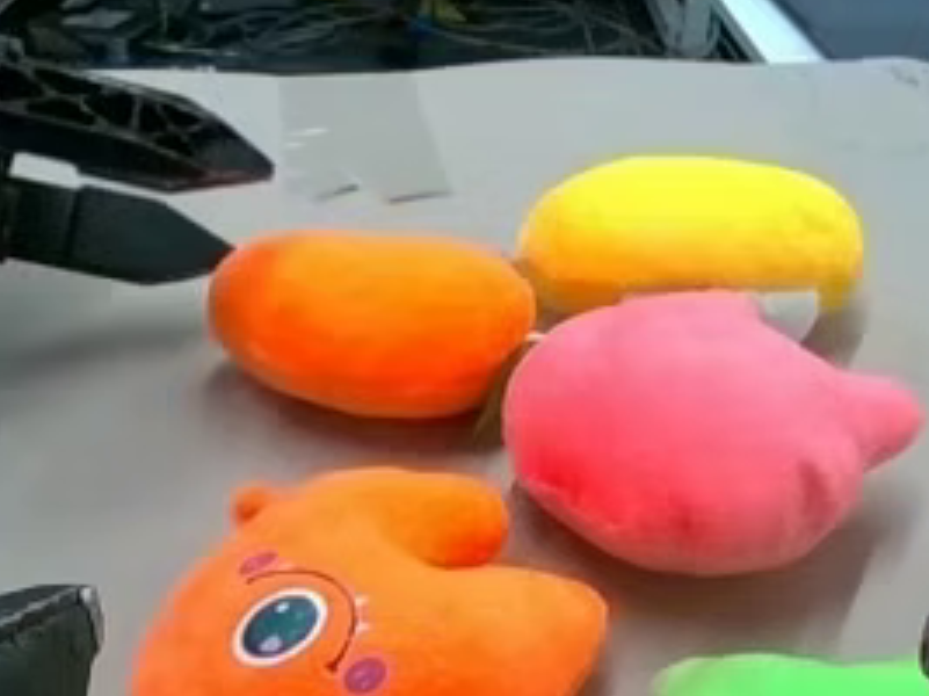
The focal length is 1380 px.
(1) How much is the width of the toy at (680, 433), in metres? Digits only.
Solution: 0.090
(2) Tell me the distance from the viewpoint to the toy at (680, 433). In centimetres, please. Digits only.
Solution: 32.6
